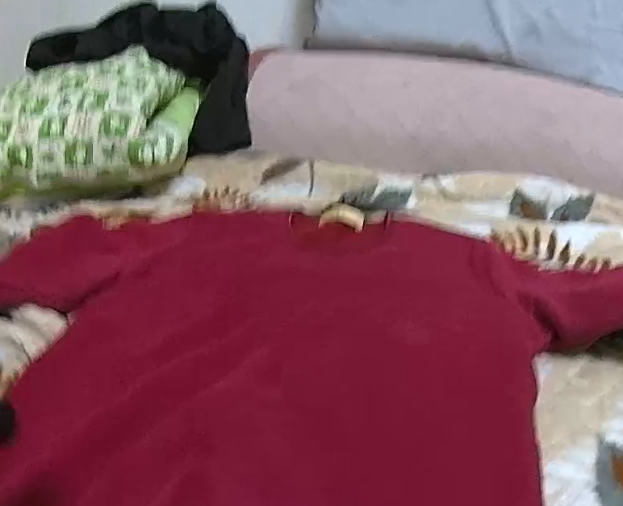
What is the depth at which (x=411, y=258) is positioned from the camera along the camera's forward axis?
1.496ft

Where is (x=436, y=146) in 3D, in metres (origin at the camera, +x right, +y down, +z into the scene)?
(0.162, -0.150, 0.657)

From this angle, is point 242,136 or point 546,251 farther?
point 242,136

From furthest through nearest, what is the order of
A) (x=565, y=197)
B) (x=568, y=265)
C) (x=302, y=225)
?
(x=565, y=197)
(x=302, y=225)
(x=568, y=265)

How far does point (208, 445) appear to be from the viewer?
237 millimetres

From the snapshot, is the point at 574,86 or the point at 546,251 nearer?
the point at 546,251

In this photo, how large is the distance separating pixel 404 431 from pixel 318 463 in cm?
5.2

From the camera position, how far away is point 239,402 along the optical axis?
0.267 m

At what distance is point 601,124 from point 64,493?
0.750 m

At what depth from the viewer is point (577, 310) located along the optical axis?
328mm

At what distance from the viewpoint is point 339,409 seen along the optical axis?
26.5 centimetres

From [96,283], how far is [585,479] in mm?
391

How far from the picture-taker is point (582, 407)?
26.6cm

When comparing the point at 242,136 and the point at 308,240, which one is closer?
the point at 308,240

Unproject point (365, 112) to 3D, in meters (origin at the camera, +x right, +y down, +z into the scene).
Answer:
(0.068, -0.199, 0.681)

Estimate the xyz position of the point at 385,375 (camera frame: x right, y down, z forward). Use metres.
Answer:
(0.044, 0.074, 0.292)

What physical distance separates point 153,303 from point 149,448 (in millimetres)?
153

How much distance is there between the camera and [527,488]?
20.5 centimetres

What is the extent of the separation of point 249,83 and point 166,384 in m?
0.563

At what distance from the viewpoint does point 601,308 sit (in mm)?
313

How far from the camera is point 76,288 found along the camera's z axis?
39.8cm

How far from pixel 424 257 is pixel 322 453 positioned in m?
0.264

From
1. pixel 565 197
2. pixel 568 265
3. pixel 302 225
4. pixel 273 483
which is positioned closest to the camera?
pixel 273 483
